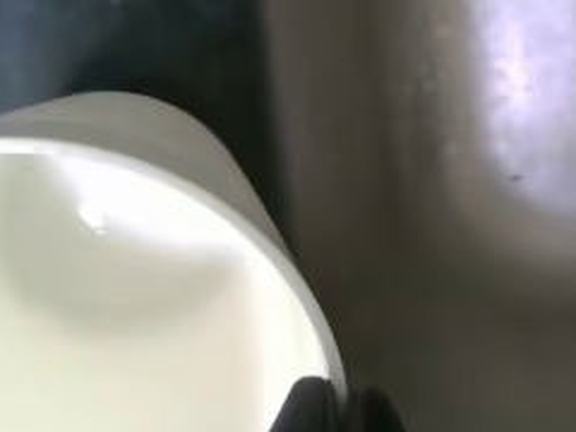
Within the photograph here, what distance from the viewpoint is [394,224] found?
1.087 feet

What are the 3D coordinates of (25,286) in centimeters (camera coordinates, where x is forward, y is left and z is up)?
(13.2, 4.2, -1.1)

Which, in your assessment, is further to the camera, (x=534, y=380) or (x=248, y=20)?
(x=534, y=380)

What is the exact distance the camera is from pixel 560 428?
0.298 m

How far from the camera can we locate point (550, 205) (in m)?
0.342

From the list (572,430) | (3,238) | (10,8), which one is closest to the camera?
(3,238)

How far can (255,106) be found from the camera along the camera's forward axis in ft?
0.529

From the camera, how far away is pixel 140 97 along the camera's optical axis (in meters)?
0.162

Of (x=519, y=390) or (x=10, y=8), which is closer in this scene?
(x=10, y=8)

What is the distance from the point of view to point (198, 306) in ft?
0.465

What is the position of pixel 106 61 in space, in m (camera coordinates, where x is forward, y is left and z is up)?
(0.164, 0.037, 0.032)

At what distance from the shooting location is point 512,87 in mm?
325

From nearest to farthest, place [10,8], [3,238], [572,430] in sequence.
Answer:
[3,238]
[10,8]
[572,430]

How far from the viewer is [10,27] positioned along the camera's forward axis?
0.165 metres

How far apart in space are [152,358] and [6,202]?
0.035 meters

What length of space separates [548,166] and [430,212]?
0.055 meters

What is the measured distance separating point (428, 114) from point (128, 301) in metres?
0.218

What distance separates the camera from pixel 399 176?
333mm

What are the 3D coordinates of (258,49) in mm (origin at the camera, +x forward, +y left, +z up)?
(157, 6, 34)

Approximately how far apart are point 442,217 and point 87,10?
22.1 centimetres

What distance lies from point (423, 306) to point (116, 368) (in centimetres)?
22.3

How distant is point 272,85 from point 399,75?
172mm

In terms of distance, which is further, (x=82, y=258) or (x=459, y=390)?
(x=459, y=390)
